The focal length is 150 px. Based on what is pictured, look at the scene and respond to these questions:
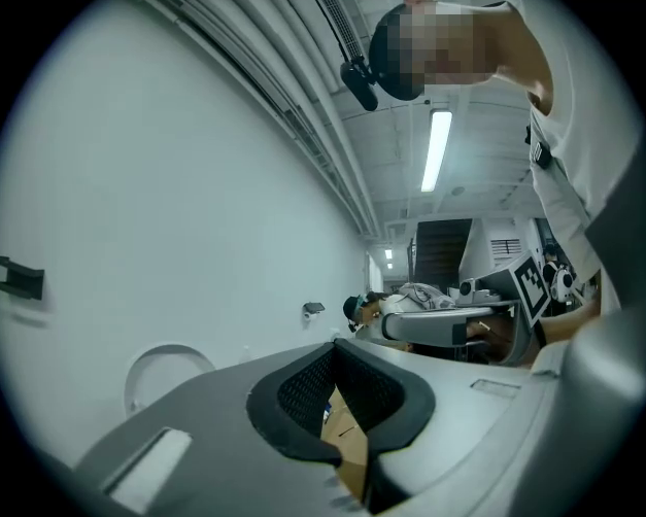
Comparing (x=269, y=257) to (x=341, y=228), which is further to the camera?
(x=341, y=228)

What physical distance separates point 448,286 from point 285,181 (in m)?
4.280

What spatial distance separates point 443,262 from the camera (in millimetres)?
3653

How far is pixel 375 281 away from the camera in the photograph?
476.4 cm

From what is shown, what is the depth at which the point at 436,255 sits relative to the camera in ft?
11.854

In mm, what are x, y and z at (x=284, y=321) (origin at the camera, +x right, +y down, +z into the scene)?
(-295, 489, 1132)

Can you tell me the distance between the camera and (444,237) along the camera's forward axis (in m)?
3.158

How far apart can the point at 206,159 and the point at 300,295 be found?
119.7cm

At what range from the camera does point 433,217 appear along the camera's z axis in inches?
109.30

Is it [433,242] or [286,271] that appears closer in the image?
[286,271]

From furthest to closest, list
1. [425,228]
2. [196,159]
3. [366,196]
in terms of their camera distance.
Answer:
[425,228] → [366,196] → [196,159]

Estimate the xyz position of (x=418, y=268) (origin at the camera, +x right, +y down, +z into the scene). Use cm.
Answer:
(280.2, 28.7, 409.9)

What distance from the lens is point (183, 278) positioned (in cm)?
55.0

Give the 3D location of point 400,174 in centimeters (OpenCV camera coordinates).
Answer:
(114.7, -126.1, 200.6)

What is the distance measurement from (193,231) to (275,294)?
668mm

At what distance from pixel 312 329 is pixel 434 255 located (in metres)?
3.849

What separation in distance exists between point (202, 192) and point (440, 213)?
12.147 feet

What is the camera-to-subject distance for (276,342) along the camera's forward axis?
102.4cm

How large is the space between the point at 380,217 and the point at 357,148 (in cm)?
184.4

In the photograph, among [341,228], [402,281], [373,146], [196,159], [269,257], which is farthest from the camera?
[402,281]

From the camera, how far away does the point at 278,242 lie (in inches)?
45.39

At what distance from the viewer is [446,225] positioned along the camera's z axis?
292.4 cm

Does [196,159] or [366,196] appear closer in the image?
[196,159]
